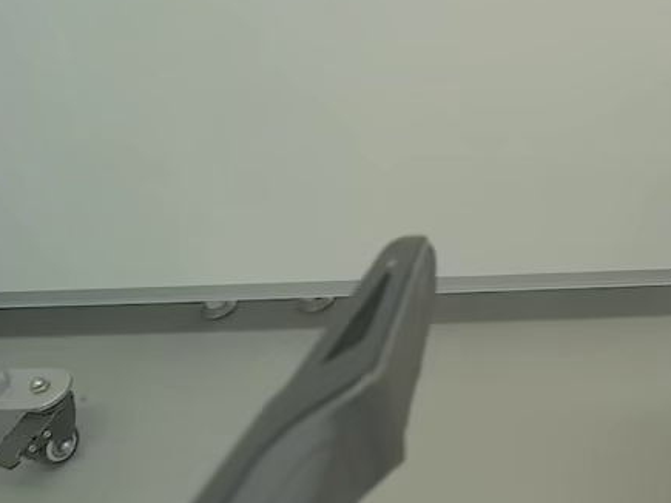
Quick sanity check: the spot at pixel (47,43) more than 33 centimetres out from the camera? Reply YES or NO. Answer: YES
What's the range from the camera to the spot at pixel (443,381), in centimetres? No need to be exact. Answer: 74
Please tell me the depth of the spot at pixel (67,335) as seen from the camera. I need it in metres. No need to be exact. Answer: 0.93
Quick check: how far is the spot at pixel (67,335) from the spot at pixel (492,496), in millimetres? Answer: 521
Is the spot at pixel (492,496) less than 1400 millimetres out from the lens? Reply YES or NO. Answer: YES
